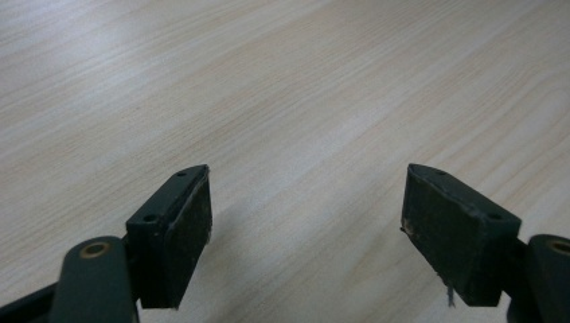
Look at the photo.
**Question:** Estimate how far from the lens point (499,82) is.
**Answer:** It's about 6.2 inches away.

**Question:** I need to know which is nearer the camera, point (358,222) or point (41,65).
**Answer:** Point (358,222), I think.

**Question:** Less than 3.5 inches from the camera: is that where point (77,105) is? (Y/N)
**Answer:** N.

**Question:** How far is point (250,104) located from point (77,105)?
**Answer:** Approximately 3.3 inches.

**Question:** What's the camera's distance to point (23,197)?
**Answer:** Point (23,197) sits about 4.7 inches away.

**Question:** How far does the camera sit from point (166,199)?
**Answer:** Maybe 2.9 inches.

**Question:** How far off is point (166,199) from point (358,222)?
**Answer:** About 3.0 inches apart.

